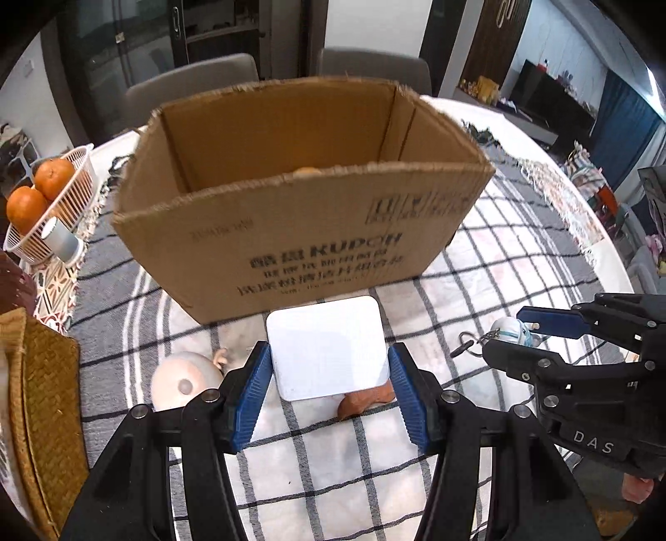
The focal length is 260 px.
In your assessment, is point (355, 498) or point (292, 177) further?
point (355, 498)

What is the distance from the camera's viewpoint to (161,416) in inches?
2.50

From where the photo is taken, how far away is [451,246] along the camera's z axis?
0.948ft

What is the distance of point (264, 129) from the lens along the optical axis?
0.679 ft

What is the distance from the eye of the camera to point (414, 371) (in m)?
0.090

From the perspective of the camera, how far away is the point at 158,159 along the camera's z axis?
0.494 ft

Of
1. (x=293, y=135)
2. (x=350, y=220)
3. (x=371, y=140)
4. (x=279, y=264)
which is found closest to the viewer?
(x=350, y=220)

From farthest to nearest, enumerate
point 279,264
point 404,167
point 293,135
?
point 293,135
point 279,264
point 404,167

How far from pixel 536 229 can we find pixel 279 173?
425mm

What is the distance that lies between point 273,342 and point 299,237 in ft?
0.200

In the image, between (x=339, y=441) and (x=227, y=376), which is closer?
(x=227, y=376)

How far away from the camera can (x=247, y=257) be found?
0.145m

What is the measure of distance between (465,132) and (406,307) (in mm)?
171

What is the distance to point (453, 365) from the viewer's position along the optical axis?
0.220 m

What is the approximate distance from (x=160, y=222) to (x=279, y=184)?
59mm

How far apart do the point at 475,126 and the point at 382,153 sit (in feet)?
1.596

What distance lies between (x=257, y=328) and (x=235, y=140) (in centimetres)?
18.1

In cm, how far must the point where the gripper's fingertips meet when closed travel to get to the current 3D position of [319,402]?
9.4

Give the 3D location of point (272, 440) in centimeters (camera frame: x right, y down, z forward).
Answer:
(-4.7, 12.9, 17.9)

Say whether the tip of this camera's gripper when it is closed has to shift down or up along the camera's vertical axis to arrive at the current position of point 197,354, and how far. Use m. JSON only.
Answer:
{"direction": "down", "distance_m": 0.025}

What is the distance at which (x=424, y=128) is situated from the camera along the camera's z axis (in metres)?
0.187

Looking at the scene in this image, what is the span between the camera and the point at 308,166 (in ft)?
0.868

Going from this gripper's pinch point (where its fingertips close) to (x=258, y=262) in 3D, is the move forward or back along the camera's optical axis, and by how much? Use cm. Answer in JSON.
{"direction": "forward", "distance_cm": 2.3}

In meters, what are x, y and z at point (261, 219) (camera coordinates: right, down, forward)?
(-0.034, -0.031, 0.120)

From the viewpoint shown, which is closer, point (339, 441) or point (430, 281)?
point (339, 441)

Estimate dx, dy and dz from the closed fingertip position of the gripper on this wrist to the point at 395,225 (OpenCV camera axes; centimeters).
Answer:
(4.3, -7.2, 2.8)

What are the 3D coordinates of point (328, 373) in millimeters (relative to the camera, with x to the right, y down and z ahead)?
(-1, 41, 111)
